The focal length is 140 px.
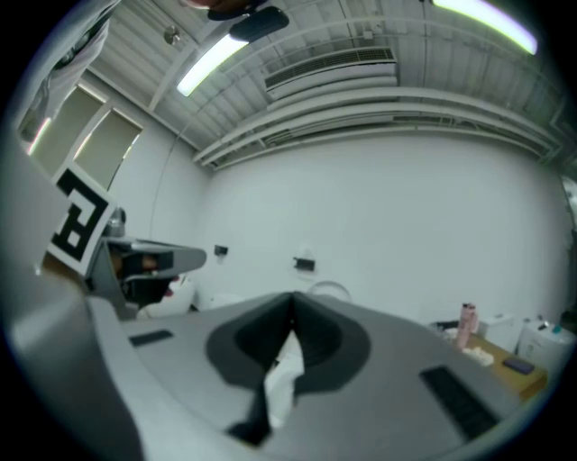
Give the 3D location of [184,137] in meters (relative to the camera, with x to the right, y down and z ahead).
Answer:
(-1.975, -1.648, 1.831)

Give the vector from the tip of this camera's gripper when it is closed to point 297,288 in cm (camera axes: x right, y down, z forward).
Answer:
(5.3, 49.6, 103.1)

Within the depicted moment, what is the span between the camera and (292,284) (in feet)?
3.821

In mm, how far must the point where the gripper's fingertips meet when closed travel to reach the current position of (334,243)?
1088

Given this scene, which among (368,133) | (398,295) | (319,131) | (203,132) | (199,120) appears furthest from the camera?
(203,132)

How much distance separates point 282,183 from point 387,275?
142.8cm

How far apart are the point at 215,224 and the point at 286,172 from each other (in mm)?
1370

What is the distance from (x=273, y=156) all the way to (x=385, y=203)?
1.608m

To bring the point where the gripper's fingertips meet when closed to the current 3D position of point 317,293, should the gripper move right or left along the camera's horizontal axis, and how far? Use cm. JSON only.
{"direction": "right", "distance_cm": 18.8}

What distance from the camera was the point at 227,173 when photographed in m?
2.355

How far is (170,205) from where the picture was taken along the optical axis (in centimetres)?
194.6

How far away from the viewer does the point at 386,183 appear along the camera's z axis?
3.517 feet

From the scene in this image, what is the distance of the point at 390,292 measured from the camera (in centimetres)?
81.6

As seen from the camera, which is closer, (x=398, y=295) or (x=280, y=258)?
(x=398, y=295)

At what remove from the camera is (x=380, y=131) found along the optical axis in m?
1.151

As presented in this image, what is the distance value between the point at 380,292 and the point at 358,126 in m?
1.732

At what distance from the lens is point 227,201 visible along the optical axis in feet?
6.639

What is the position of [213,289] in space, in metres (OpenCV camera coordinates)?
(-1.061, 0.849, 1.585)

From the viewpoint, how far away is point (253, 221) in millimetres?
1618

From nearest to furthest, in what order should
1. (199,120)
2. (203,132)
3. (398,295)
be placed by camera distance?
(398,295)
(199,120)
(203,132)

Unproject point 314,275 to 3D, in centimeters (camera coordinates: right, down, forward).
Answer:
(19.1, 42.2, 111.1)

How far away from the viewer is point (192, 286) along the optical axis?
4.930 feet

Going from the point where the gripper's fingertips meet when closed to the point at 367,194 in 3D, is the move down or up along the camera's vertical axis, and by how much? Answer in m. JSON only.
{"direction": "up", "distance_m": 0.351}

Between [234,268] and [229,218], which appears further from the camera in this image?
[229,218]

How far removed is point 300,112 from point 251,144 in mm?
1310

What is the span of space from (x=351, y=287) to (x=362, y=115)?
174.9cm
